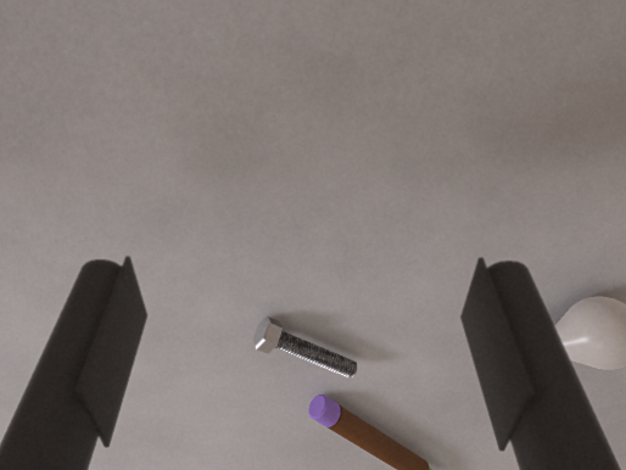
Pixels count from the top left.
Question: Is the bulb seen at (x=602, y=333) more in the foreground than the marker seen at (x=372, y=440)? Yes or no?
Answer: yes

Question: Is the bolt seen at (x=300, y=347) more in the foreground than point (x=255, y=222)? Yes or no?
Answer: no

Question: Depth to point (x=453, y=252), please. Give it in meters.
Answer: About 0.194 m from the camera.

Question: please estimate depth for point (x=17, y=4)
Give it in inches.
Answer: 5.3 in.

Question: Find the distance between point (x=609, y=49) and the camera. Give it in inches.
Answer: Point (x=609, y=49) sits about 5.7 in away.

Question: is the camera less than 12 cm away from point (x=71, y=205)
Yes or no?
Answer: no

